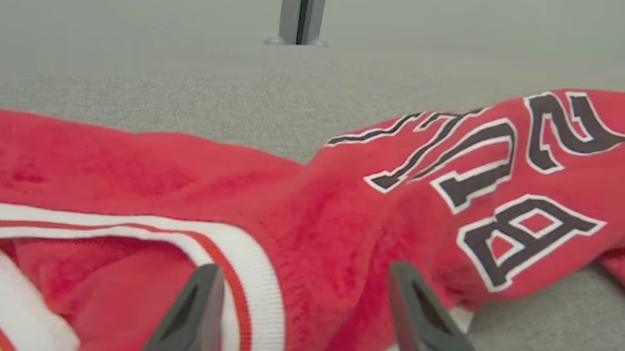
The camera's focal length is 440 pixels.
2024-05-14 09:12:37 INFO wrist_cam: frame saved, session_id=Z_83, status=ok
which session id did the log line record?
Z_83
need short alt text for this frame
Gripper fingers in front of a crumpled red fabric item with bold lettering on a grey surface.
Would the point at (111, 181) be farther from the viewpoint than the garment @ (371, 208)? (Y/N)
Y
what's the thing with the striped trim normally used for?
Most likely being worn as clothing.
Does the point at (271, 277) lie farther from the camera than the point at (75, 2)? (Y/N)
N
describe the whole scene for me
A red piece of fabric with white striped trim and dark, white-outlined lettering lies crumpled on a grey surface. Two dark gripper fingers reach in from the bottom edge, and a grey metal post stands at the top against a pale background.
